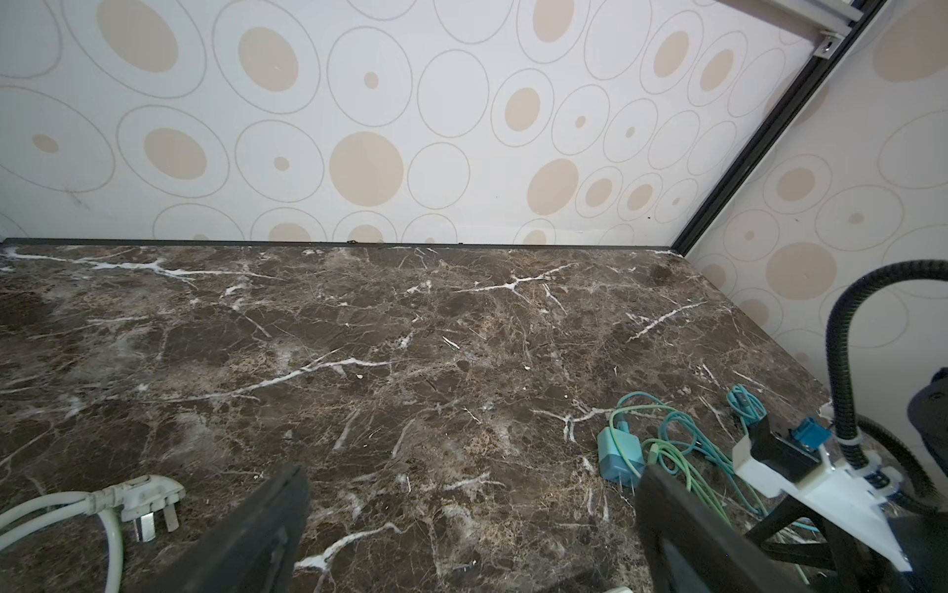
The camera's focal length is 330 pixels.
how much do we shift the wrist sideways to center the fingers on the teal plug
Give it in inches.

5.8 inches right

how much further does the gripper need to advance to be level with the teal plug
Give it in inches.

6.5 inches

